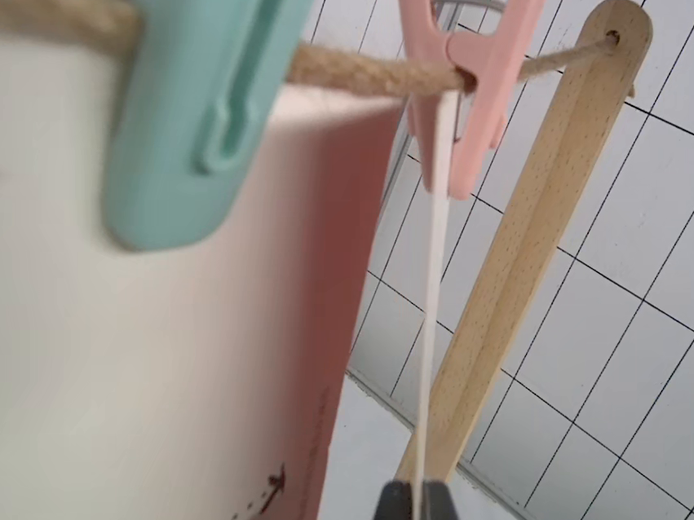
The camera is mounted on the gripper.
Check if pixel (664, 228) is closer to camera than pixel (565, 474). Write 1 for yes and 0 for no.
Answer:
1
Need depth of pixel (671, 429) from the camera. (Unit: cm) Answer in a sentence.
Answer:
Pixel (671, 429) sits 55.7 cm from the camera.
Which has more distance from the camera: pixel (579, 460) or pixel (116, 247)? Answer in a sentence.
Answer:
When pixel (116, 247) and pixel (579, 460) are compared by camera distance, the farther is pixel (579, 460).
